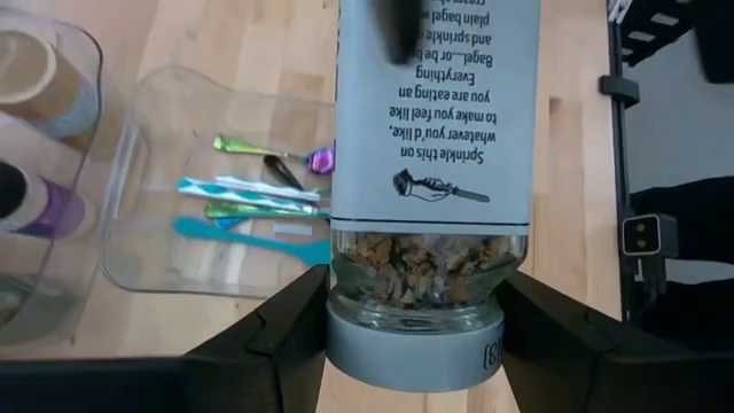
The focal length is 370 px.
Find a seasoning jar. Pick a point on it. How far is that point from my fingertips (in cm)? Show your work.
Where the fingertips would meet: at (404, 275), depth ≈ 11.0 cm
Seasoning jar: at (431, 194), depth ≈ 7.3 cm
Forward = object depth - fingertip depth = 7.3 - 11.0 = -3.7 cm
Right of the fingertips ≈ 0.2 cm
Down from the fingertips ≈ -2.2 cm
Distance = sqrt(forward^2 + right^2 + down^2) = sqrt((-3.7)^2 + 0.2^2 + (-2.2)^2) = 4.3 cm
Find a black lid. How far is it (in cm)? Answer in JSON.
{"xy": [14, 187], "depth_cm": 24.4}
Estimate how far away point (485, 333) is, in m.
0.078
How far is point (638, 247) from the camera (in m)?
0.414
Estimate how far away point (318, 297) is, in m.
0.085
